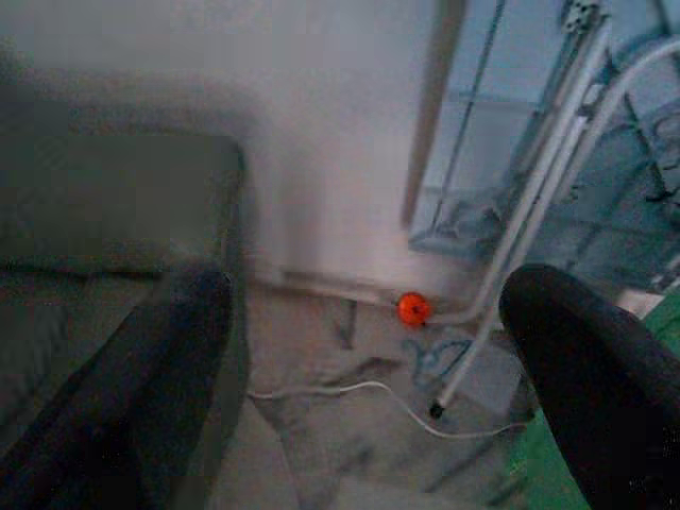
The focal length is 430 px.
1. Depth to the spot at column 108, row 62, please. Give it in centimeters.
94.7 centimeters.
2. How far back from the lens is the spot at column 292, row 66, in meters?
0.884 meters.
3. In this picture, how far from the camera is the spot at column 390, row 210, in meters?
1.060 meters.
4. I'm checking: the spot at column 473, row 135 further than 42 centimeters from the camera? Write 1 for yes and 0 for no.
1
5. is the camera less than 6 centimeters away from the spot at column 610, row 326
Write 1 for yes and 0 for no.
0
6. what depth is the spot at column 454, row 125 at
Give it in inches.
32.0 inches.
